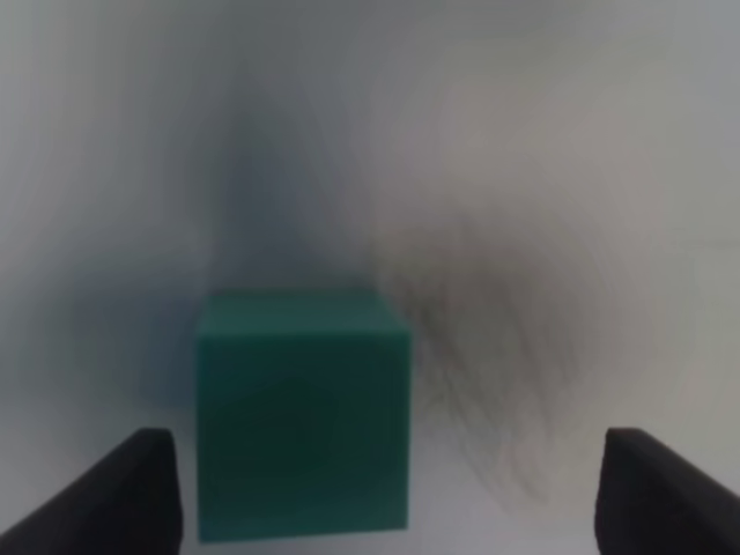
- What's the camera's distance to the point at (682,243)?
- 19.8 centimetres.
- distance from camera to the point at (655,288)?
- 19.9 centimetres.
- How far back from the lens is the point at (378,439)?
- 13.5 centimetres.
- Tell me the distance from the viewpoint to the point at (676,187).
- 19.5 centimetres.
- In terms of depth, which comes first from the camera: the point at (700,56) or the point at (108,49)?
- The point at (108,49).
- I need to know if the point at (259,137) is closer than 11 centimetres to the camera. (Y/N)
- N.
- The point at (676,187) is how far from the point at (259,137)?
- 11.4 centimetres.
